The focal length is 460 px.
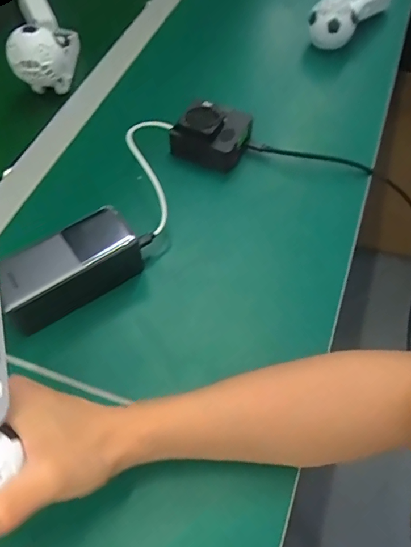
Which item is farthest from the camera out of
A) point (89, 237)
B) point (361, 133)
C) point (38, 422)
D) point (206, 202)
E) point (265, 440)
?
point (361, 133)

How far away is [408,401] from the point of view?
1.053 ft

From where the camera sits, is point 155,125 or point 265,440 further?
point 155,125

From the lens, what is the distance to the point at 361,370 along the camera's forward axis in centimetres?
33.7

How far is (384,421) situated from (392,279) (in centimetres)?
118.0

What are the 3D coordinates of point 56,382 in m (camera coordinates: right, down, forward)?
(-0.128, 0.094, 0.393)

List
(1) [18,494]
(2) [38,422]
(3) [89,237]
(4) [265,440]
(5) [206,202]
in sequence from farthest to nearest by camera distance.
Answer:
(5) [206,202] > (3) [89,237] > (4) [265,440] > (2) [38,422] > (1) [18,494]

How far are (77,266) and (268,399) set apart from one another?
0.199 metres

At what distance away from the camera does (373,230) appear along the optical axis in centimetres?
137.0

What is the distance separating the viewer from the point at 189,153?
1.726 feet

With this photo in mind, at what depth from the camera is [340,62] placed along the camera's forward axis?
2.335ft

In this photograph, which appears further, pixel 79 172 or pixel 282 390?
pixel 79 172

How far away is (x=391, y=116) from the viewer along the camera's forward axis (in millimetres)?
1169

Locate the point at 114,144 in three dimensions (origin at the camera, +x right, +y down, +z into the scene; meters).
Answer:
(-0.109, -0.154, 0.549)

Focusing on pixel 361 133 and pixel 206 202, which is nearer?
pixel 206 202

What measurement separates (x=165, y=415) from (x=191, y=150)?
0.318 m

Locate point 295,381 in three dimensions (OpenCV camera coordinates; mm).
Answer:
(69, 82, 344)

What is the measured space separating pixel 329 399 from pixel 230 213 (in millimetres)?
253

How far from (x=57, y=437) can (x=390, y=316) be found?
1.371 metres

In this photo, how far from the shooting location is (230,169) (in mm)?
524

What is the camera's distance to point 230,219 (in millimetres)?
523

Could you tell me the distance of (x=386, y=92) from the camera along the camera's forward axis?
0.644m

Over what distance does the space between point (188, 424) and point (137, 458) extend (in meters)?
0.040
